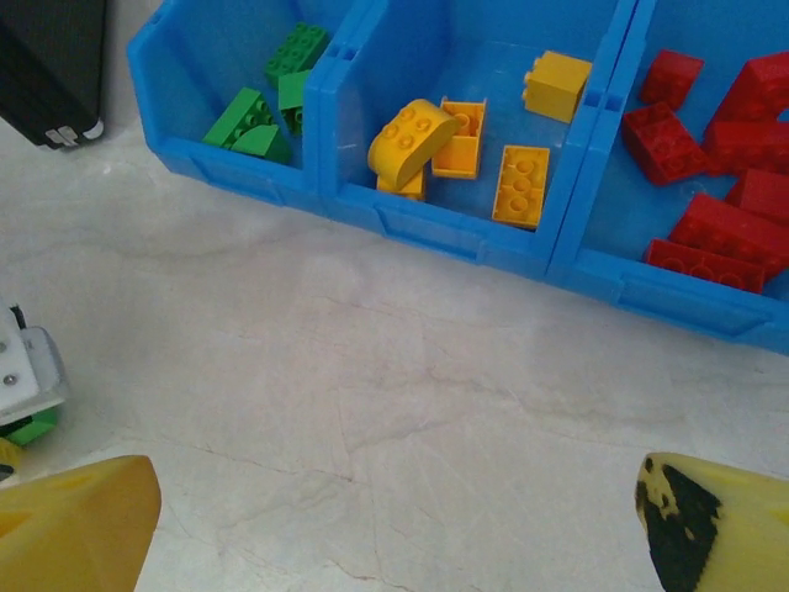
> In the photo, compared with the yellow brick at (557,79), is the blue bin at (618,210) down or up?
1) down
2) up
1) down
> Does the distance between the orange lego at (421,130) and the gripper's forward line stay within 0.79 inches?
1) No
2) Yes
1) No
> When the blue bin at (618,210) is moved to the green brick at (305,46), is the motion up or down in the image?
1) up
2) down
1) up
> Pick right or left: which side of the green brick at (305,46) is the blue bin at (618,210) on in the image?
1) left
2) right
2) right
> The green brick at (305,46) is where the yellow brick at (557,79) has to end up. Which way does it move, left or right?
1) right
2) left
2) left
